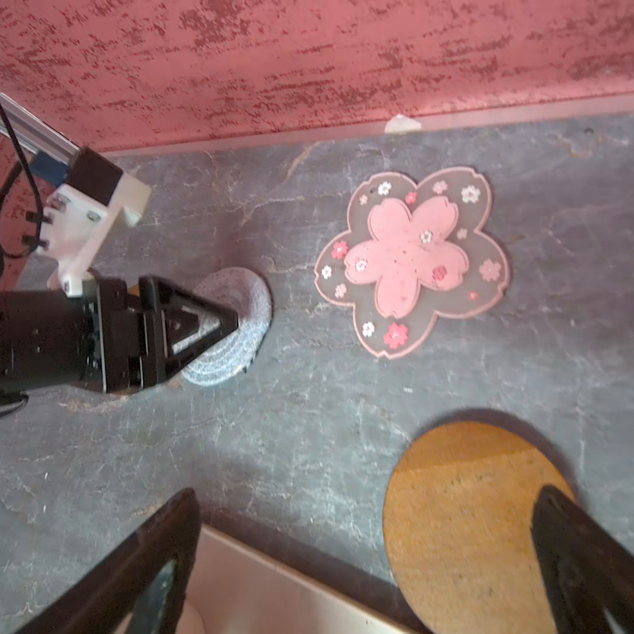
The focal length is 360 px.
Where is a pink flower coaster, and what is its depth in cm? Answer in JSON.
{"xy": [415, 265], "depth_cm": 27.7}
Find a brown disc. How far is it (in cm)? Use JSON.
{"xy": [471, 476], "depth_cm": 21.0}
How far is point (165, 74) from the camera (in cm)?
38.2
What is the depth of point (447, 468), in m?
0.216
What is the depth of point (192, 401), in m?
0.318
